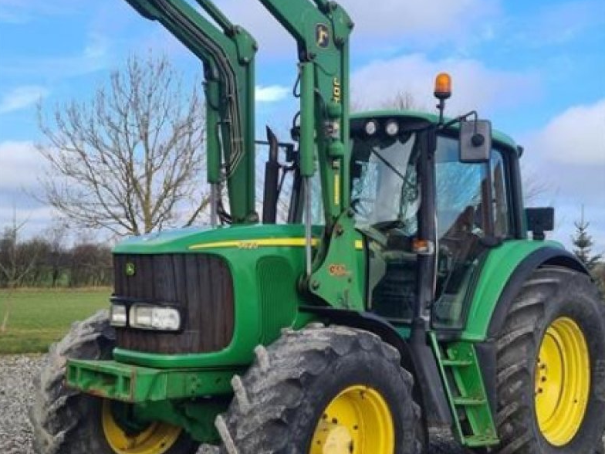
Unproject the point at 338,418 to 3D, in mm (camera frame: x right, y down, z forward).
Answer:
(196, 1045, 4624)

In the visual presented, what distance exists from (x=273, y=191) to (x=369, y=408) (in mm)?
2079

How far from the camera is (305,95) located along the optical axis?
5052mm

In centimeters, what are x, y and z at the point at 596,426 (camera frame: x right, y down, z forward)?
(226, 153, 649)

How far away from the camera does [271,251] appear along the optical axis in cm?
506

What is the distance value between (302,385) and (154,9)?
2.46 metres

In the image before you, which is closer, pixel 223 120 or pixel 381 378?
pixel 381 378

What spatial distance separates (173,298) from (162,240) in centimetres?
36

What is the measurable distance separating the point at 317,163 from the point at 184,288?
3.95 ft

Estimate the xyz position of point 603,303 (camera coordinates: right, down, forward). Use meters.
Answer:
(2.39, 0.60, 6.70)

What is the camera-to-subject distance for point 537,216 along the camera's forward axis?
23.2 ft

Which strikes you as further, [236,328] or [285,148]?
[285,148]

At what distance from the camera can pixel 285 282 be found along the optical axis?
5.08 meters

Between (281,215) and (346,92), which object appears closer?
(346,92)

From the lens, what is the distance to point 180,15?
203 inches

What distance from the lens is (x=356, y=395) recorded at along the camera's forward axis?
4644 mm

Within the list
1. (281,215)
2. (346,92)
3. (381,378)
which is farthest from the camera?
(281,215)

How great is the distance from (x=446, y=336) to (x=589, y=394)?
162cm

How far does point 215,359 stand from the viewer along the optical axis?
4740 mm

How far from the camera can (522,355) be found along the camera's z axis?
225 inches

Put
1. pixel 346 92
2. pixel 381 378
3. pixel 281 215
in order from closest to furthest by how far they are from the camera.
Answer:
pixel 381 378 < pixel 346 92 < pixel 281 215

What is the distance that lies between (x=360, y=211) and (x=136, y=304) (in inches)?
68.5

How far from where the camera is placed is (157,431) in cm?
556
